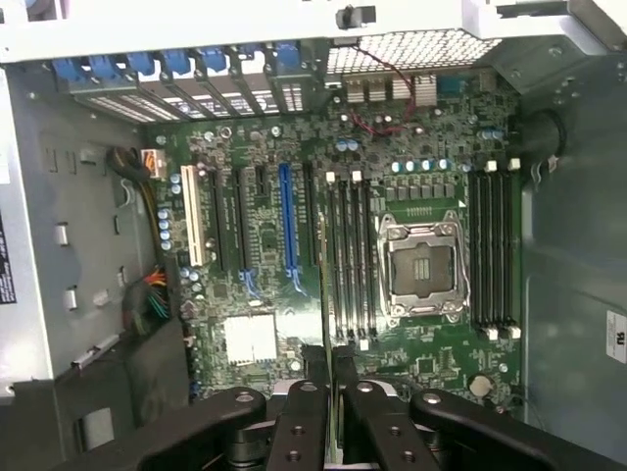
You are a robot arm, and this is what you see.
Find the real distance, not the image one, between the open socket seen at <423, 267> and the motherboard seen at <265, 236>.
0.144 meters
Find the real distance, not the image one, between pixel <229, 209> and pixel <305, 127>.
0.098 meters
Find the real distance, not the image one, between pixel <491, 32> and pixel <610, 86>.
0.097 meters
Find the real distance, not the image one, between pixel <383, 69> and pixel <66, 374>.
0.292 meters
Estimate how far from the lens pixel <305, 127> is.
0.335 meters
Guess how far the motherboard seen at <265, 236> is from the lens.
0.346 meters
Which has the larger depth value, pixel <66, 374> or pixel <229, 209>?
Pixel <229, 209>
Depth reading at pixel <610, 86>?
0.233 meters
